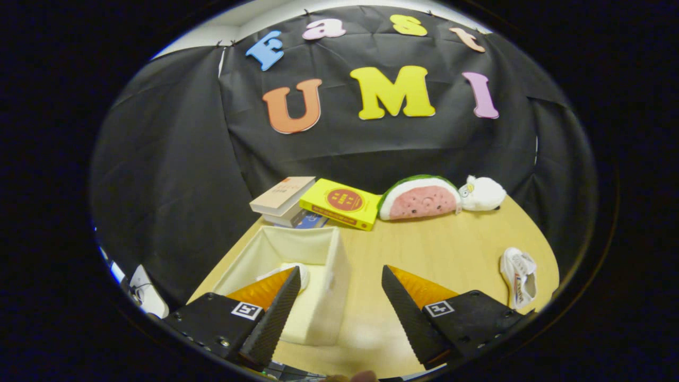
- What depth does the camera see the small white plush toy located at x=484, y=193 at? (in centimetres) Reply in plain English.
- The distance from the camera to the small white plush toy located at x=484, y=193 is 45.4cm.
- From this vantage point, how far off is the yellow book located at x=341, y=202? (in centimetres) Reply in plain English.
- From the viewpoint of this photo, the yellow book located at x=341, y=202 is 57.4cm away.
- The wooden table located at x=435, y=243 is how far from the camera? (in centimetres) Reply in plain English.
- From the viewpoint of this photo, the wooden table located at x=435, y=243 is 42.5cm away.
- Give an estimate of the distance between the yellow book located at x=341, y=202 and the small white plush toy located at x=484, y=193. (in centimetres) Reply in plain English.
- The small white plush toy located at x=484, y=193 lies at a distance from the yellow book located at x=341, y=202 of about 52.0cm.
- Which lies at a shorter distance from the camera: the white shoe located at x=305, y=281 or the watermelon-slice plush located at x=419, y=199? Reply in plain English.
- For the white shoe located at x=305, y=281 versus the watermelon-slice plush located at x=419, y=199, closer to the camera is the white shoe.
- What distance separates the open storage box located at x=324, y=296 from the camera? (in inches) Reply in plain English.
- The open storage box located at x=324, y=296 lies at roughly 8.0in from the camera.
